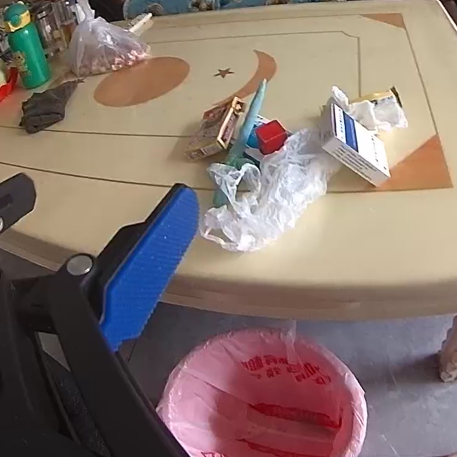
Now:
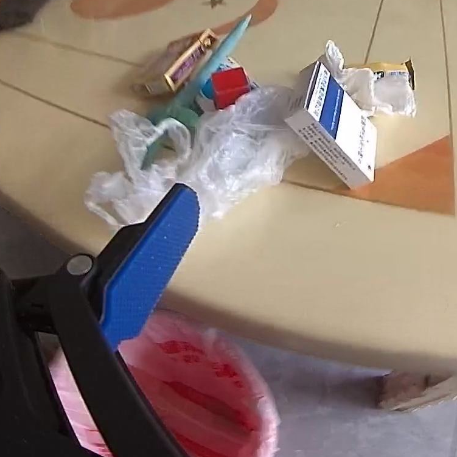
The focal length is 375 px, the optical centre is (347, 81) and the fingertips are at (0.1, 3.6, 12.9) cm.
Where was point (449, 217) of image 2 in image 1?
[450, 189]
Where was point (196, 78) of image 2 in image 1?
[239, 136]
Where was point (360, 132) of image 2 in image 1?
[372, 146]
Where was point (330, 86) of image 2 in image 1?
[344, 118]
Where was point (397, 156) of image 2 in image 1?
[402, 157]
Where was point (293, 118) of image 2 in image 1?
[327, 145]
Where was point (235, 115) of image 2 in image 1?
[288, 152]
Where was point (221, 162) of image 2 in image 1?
[287, 185]
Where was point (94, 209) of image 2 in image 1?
[209, 237]
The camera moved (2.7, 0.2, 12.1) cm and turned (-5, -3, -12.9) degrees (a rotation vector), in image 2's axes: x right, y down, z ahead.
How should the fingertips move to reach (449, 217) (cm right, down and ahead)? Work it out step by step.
In image 1: (450, 189)
Lens distortion: large, but it has little effect on this depth
Corrected for the turn = (450, 189) rotated by (5, 3, 12.9) degrees = (446, 178)
Parallax in y = 178 − 217 = -39 px
Pixels from centre = 178 − 81 = 97 px
Depth = (focal length × move down − pixels from centre × move ahead) ÷ parallax = (375 × 0.2 − 97 × 12.1) ÷ (-39) = (75 − 1173.7) ÷ (-39) = -1098.7 ÷ (-39) = 28.2 cm
Right of the camera ≈ 8.3 cm
Down from the camera ≈ 11.1 cm
Offset = (right, down, depth) − fingertips = (8.3, 11.1, 28.2) − (0.1, 3.6, 12.9) = (8.2, 7.5, 15.3) cm
Would closing now pinch that exact spot? no
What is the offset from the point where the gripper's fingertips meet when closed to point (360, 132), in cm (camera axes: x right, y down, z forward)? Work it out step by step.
In image 1: (372, 146)
Lens distortion: small
Corrected for the turn = (372, 146) rotated by (5, 3, 12.9) degrees = (380, 119)
Parallax in x = 380 − 360 = 20 px
Pixels from centre = 380 − 347 = 33 px
Depth = (focal length × move right − pixels from centre × move ahead) ÷ parallax = (375 × 2.7 − 33 × 12.1) ÷ 20 = (1012.5 − 399.3) ÷ 20 = 613.2 ÷ 20 = 30.7 cm
Right of the camera = (x − centre x) × depth ÷ focal length = (360 − 347) × 30.7 ÷ 375 = 1.1 cm
Down from the camera = (y − centre y) × depth ÷ focal length = (132 − 81) × 30.7 ÷ 375 = 4.2 cm
Offset = (right, down, depth) − fingertips = (1.1, 4.2, 30.7) − (0.1, 3.6, 12.9) = (1.0, 0.6, 17.8) cm
Would closing now pinch that exact spot? no
